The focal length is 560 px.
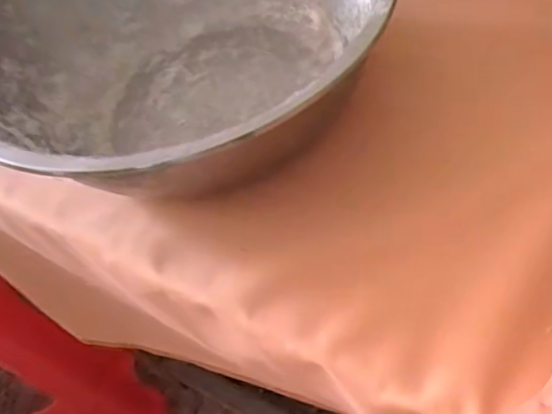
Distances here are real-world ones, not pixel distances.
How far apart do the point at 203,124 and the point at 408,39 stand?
20.4cm

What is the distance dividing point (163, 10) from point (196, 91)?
0.383 ft

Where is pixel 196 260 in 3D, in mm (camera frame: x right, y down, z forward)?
(-52, 38, 422)

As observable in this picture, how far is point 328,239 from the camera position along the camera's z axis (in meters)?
0.397

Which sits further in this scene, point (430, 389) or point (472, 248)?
point (472, 248)

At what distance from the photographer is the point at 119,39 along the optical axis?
0.586m

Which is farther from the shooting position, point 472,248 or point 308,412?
point 308,412

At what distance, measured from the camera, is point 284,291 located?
389 mm

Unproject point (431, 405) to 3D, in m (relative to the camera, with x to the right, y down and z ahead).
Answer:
(0.093, 0.118, 0.319)

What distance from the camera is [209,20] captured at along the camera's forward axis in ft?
1.982

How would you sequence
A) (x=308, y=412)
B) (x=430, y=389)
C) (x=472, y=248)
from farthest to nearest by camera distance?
1. (x=308, y=412)
2. (x=472, y=248)
3. (x=430, y=389)

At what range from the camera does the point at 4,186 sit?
20.00 inches

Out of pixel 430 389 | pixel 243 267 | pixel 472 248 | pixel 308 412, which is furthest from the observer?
pixel 308 412

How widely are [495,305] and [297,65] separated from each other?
0.328m

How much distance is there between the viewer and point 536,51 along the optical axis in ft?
1.476

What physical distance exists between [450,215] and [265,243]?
134 mm

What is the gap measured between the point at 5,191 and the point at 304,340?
0.287 metres

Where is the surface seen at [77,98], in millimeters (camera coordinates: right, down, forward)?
(-165, -95, 542)

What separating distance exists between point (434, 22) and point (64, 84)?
32.4cm

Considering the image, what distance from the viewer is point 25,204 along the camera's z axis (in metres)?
0.493

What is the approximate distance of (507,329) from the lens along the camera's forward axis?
325 mm

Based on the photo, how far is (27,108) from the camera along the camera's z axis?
517 mm

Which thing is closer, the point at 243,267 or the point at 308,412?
the point at 243,267
